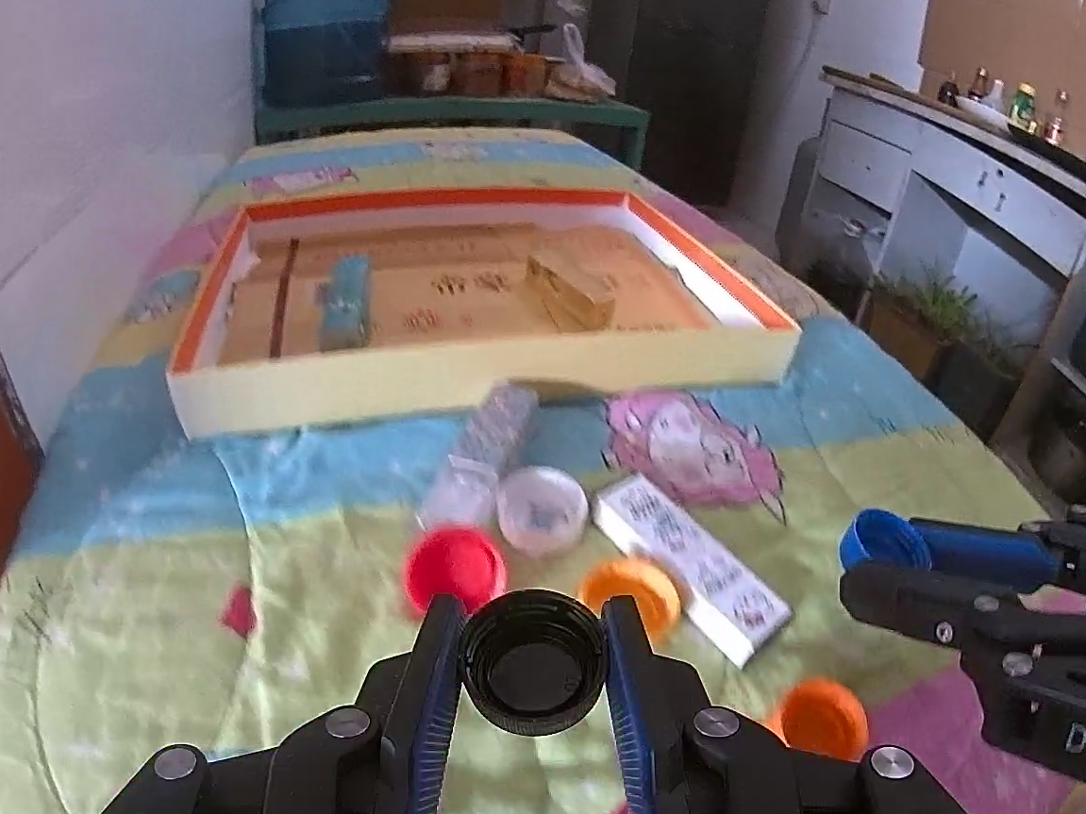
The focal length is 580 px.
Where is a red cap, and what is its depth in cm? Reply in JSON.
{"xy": [455, 567], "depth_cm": 17.2}
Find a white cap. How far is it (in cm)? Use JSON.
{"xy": [544, 510], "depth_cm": 20.3}
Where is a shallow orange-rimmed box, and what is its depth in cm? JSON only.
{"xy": [455, 383], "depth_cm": 23.7}
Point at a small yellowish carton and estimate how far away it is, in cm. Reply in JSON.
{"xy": [570, 293], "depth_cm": 31.4}
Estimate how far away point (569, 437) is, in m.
0.24
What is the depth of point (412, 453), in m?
0.22
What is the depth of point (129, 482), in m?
0.20
